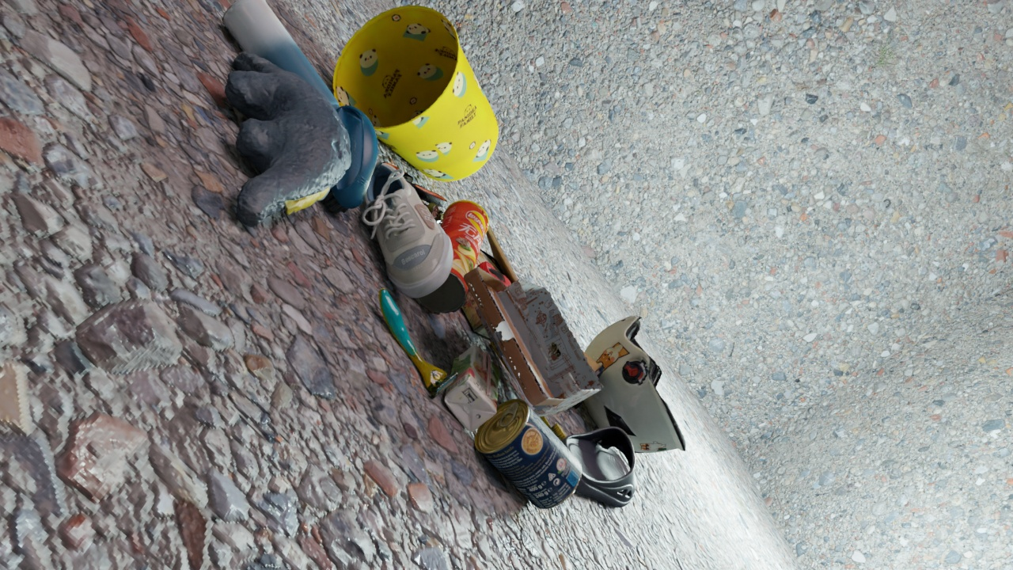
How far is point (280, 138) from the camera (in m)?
0.76
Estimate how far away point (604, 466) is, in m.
1.06
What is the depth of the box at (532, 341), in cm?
94.2
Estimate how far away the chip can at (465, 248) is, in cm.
101.9
